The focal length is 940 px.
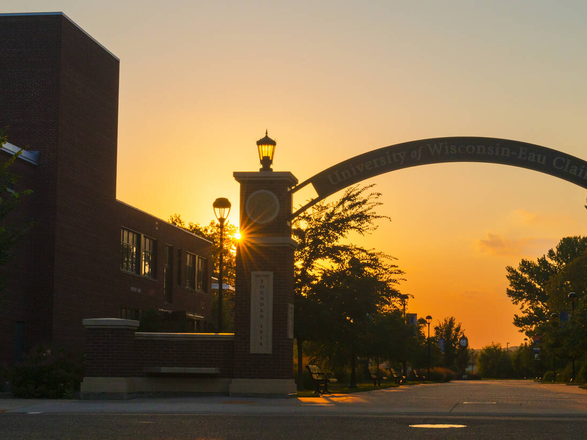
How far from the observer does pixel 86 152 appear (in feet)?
145

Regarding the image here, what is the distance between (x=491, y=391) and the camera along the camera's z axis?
31.3 m

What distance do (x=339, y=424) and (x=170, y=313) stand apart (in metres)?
32.1

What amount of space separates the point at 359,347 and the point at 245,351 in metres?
13.4

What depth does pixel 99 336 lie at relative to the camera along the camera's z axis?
20799 mm

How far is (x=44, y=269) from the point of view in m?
40.4

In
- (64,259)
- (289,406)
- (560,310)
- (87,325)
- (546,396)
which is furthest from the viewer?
(560,310)

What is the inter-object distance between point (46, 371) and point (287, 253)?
6022 millimetres

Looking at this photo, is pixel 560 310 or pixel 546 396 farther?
pixel 560 310

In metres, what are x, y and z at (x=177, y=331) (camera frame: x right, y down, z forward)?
(-4.76, 4.57, 38.91)

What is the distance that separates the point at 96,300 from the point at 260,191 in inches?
985

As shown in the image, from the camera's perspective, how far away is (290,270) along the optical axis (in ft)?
71.2

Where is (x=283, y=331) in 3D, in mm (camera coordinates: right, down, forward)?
(-226, 2507, 21168)

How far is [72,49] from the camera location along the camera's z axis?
43418 mm

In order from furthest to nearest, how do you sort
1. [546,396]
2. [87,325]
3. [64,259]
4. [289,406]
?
[64,259], [546,396], [87,325], [289,406]

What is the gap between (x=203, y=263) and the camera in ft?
207

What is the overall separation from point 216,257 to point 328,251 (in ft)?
43.6

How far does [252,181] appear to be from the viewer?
2211 centimetres

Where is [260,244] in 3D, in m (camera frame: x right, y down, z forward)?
(-0.74, 0.56, 21.63)

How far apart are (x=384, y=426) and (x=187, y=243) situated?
46708mm

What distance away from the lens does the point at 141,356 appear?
839 inches

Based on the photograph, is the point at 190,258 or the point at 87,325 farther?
the point at 190,258

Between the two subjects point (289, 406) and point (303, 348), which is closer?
point (289, 406)
